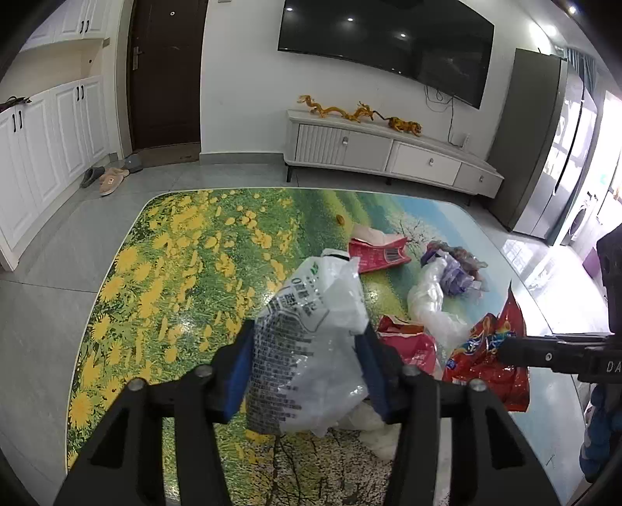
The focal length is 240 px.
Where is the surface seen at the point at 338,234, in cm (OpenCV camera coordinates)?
(3.7, -3.4, 28.7)

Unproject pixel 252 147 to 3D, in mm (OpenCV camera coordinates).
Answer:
(-379, -792, 1483)

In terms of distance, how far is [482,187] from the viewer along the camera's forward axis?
1.515 m

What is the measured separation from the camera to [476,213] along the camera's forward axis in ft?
5.206

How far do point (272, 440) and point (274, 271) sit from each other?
15.2 centimetres

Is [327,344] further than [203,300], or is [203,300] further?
[203,300]

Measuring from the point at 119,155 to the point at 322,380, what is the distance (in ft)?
8.475

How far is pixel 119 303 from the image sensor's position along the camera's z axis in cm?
17.5

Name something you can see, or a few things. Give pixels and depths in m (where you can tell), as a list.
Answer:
- flower-print table (175, 273): 0.212 m
- white TV cabinet (389, 152): 1.310 m
- small orange scrap (341, 220): 0.301 m
- grey fridge (544, 148)

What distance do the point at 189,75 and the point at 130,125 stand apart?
0.778 metres

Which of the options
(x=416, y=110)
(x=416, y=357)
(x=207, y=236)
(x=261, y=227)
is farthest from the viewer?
(x=416, y=110)

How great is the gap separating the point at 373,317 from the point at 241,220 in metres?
0.191

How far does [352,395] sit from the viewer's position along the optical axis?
10.1cm

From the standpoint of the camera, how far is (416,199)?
39.4 centimetres

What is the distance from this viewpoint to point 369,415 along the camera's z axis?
0.441 feet

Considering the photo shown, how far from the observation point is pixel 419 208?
371 millimetres

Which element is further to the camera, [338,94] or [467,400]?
[338,94]

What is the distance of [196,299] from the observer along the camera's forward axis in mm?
194
